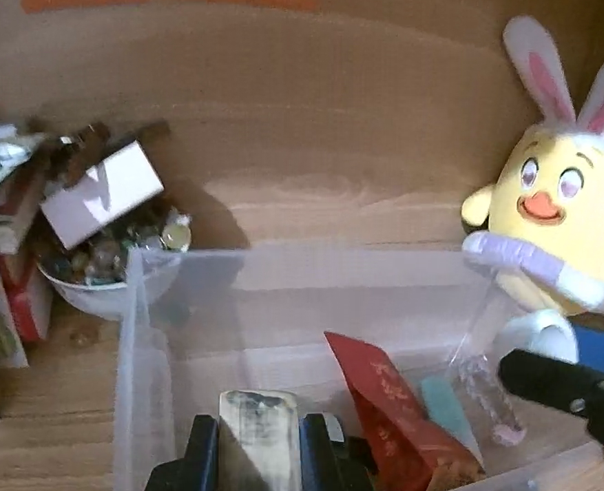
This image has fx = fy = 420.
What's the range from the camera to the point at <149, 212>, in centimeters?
About 28.1 cm.
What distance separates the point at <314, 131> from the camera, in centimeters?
About 34.2 cm.
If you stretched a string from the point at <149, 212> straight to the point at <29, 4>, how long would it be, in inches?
About 7.2 in.
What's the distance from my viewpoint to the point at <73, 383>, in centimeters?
About 22.5 cm.
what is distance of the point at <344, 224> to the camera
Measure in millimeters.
About 397 mm.
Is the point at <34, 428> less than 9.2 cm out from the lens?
Nope.
